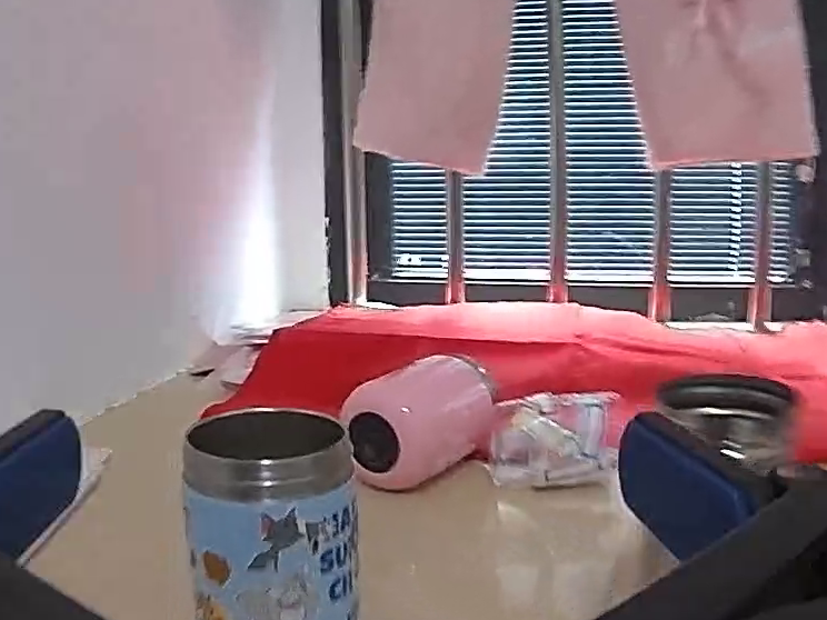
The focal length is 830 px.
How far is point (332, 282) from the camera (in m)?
1.201
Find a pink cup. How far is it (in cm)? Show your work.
Position in the image: (424, 421)
Edge pixels: (401, 369), (444, 473)
Span in pixels = √((444 − 401)² + (473 − 369)²) = 113 px
Physical span ≈ 8.2 cm
Distance = focal length × physical span ÷ span in pixels = 830 × 8.2 ÷ 113 = 60.2 cm
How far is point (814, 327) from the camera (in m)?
0.898
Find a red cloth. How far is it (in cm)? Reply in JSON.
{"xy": [574, 355], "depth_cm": 77.8}
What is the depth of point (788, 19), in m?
0.812
